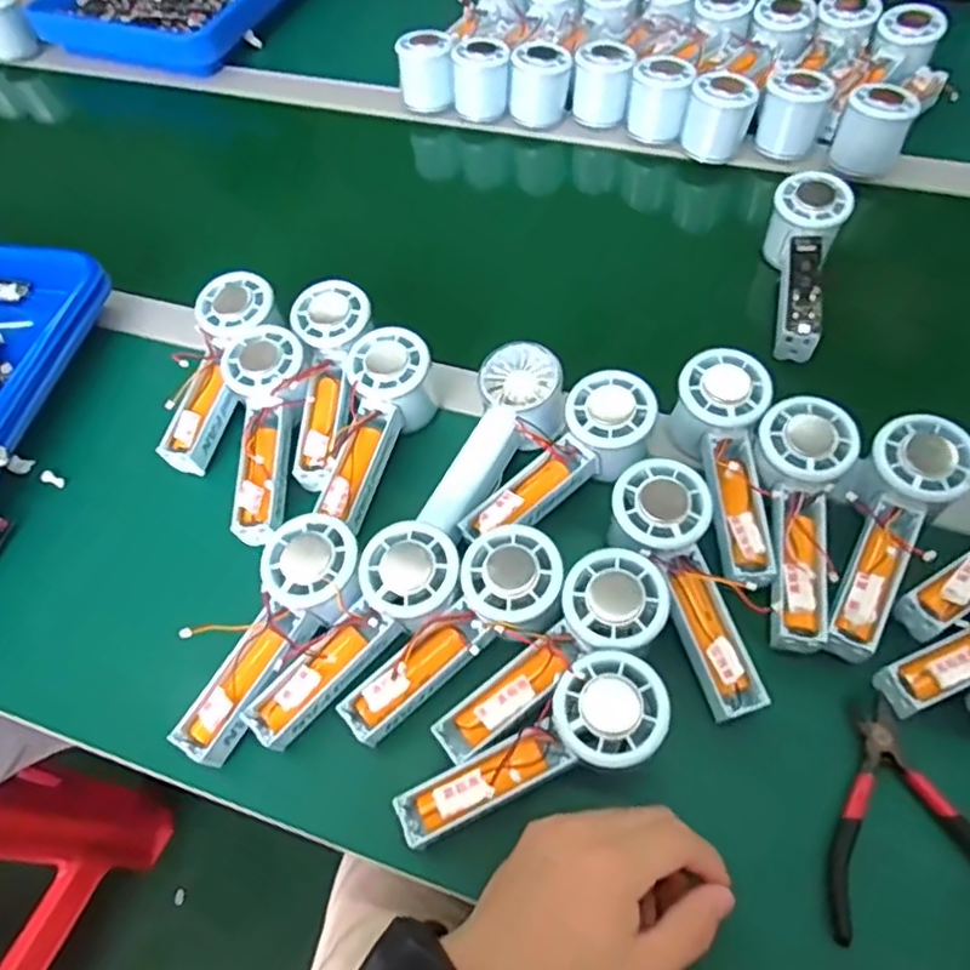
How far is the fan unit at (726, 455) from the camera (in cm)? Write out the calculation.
Opposite edges: (723, 347), (726, 576)
Actual size ≈ 14.9 cm
Apparent size = √((726 − 723)² + (576 − 347)²) = 229 px
Focal length ≈ 730 px
Distance = focal length × actual size / apparent size = 730 × 14.9 / 229 = 47.5 cm
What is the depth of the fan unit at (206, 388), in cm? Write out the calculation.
Opposite edges: (259, 275), (164, 461)
Actual size ≈ 15.2 cm
Apparent size = √((259 − 164)² + (461 − 275)²) = 209 px
Distance = focal length × actual size / apparent size = 730 × 15.2 / 209 = 53.1 cm
